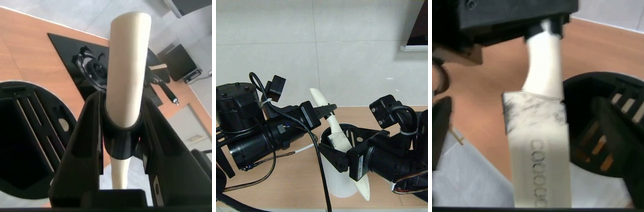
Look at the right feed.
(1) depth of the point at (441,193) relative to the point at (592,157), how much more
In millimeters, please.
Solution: 1041 mm.
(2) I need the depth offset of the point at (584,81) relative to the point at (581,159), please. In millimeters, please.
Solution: Estimated 62 mm.
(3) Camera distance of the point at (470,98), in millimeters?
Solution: Roughly 574 mm.
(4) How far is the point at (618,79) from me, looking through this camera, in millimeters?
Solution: Maybe 274 mm.
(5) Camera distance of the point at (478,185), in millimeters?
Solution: About 1235 mm from the camera.
